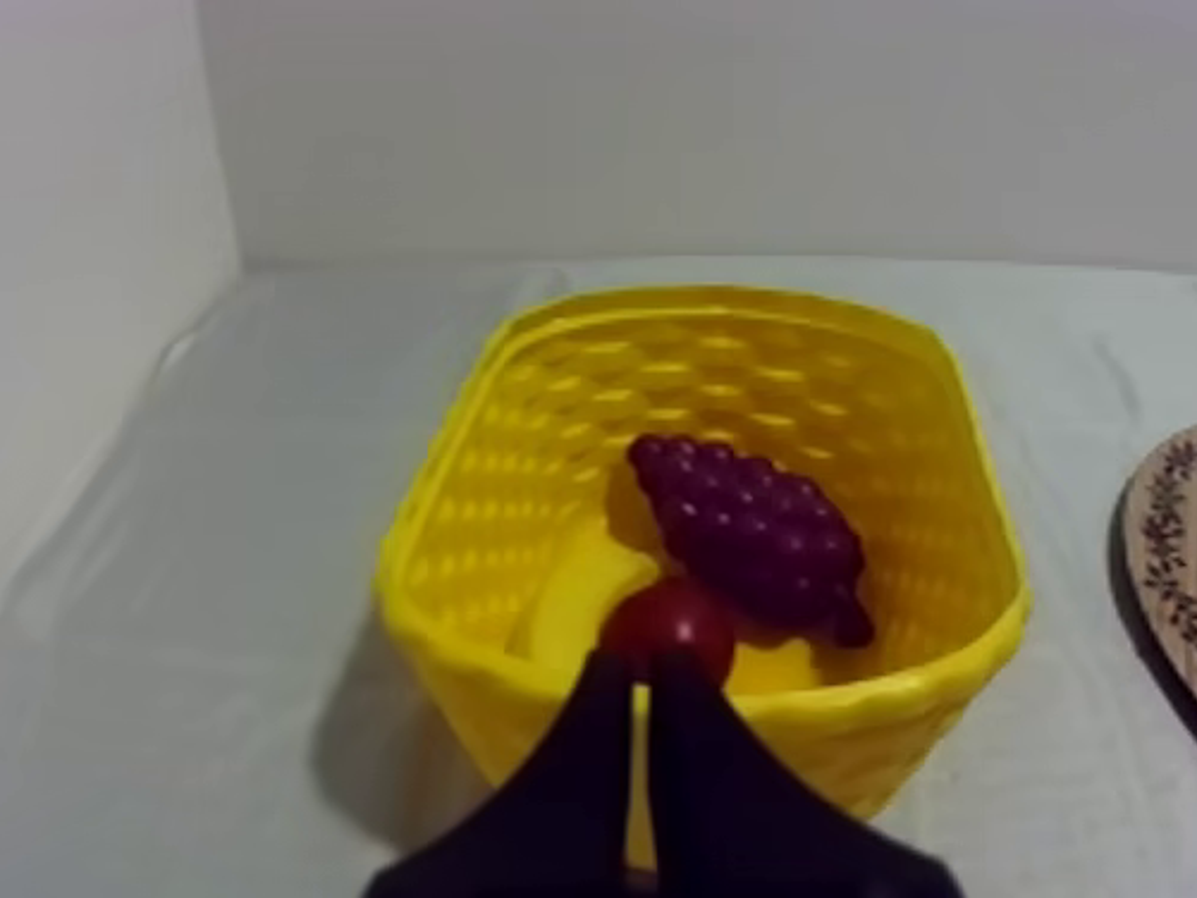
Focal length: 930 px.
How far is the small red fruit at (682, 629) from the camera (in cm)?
35.4
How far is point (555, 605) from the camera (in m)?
0.378
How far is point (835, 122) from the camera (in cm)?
63.9
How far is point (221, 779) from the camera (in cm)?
33.0
